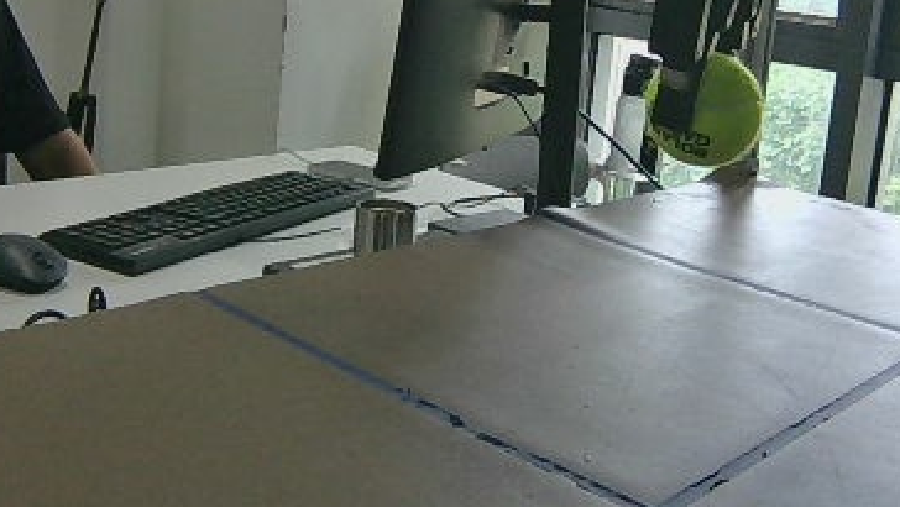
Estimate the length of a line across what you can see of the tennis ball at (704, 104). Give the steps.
Actual size ≈ 5.0 cm
Edge pixels: (704, 70), (704, 164)
Apparent size = 164 − 70 = 94 px
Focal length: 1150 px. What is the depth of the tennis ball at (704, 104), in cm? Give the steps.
Distance from the camera = focal length × actual size ÷ apparent size = 1150 × 5.0 ÷ 94 = 61.2 cm
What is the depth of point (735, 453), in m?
0.657
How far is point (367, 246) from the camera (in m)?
1.038
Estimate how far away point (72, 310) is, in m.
1.068
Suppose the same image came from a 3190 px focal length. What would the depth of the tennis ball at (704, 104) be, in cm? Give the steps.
Distance from the camera = focal length × actual size ÷ apparent size = 3190 × 5.0 ÷ 94 = 169.7 cm
